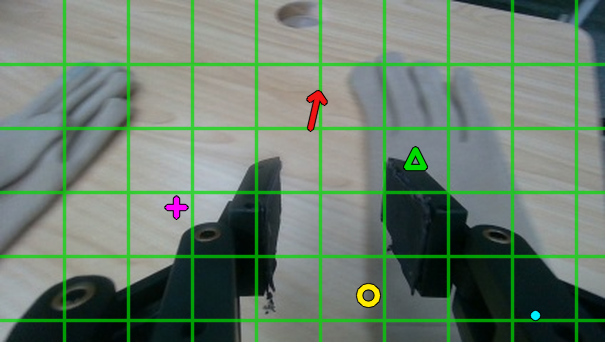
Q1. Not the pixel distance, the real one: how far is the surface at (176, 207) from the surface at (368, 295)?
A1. 118 millimetres

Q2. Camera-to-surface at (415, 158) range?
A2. 179 millimetres

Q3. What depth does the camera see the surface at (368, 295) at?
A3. 152 millimetres

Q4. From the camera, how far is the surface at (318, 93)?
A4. 236 millimetres

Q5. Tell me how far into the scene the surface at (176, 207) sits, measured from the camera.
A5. 182 millimetres

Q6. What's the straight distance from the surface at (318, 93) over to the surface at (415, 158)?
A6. 94 millimetres

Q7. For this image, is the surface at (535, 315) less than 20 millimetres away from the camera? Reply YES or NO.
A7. NO

